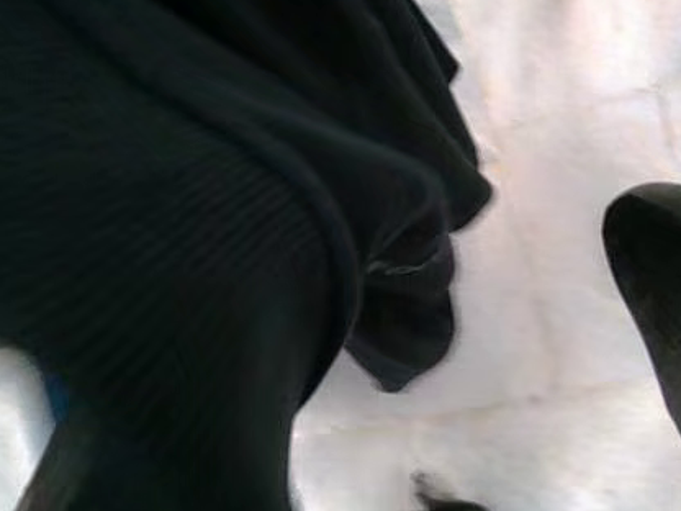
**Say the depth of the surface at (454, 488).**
The camera is 66.5 centimetres from the surface at (454, 488).

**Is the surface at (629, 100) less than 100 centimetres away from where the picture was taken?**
Yes.

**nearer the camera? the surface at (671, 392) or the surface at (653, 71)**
The surface at (671, 392), it seems.

